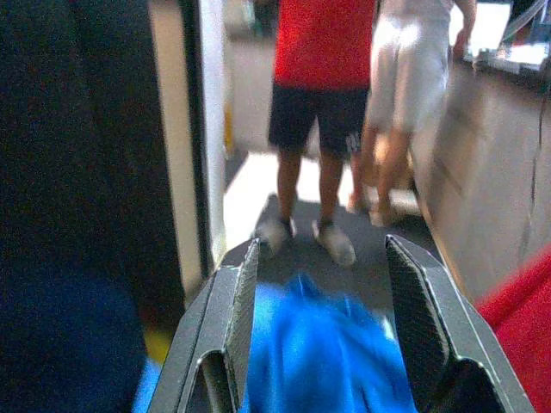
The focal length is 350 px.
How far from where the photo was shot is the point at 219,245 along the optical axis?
1.32m

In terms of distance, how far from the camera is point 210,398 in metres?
0.07

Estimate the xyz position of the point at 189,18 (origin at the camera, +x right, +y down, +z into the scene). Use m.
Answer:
(-0.228, -0.489, 0.907)

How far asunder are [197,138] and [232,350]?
39.90 inches

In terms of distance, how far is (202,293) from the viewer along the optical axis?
8.3cm

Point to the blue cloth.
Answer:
(331, 357)

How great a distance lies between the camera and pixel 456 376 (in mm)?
67

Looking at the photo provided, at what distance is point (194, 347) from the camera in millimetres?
69

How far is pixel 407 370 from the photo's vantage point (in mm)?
84

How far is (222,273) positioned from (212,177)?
1.10m

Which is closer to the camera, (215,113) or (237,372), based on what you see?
(237,372)

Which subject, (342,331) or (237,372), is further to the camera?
(342,331)

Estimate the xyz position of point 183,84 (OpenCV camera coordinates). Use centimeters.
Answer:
(-24.9, -32.4, 92.9)

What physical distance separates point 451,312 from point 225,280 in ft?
0.17

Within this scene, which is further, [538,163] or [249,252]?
[538,163]

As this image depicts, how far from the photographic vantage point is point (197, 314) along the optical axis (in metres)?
0.08

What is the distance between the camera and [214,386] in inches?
2.81

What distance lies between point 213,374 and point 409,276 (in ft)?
0.17
